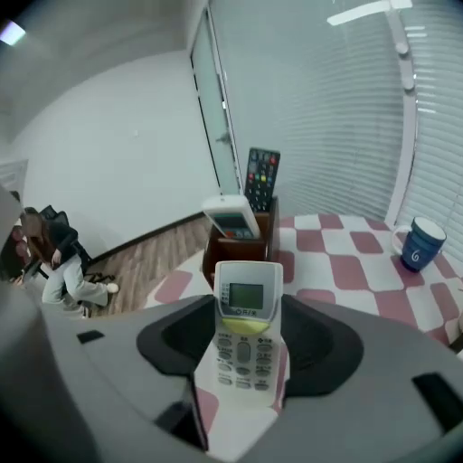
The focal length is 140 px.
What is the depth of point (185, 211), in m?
2.053
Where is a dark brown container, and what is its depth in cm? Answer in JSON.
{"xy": [222, 250], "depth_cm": 23.0}
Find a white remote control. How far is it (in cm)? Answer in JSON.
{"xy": [245, 330], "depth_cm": 8.3}
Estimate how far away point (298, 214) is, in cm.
71.5
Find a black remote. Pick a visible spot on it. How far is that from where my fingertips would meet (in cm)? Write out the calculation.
Where the fingertips would meet: at (238, 295), depth ≈ 10.7 cm
Black remote: at (262, 180), depth ≈ 21.1 cm
Forward = object depth - fingertip depth = 21.1 - 10.7 = 10.4 cm
Right of the fingertips ≈ 3.1 cm
Down from the fingertips ≈ -13.4 cm
Straight-line distance = √(forward² + right² + down²) = √(10.4² + 3.1² + (-13.4)²) = 17.2 cm
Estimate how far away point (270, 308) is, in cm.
8.5
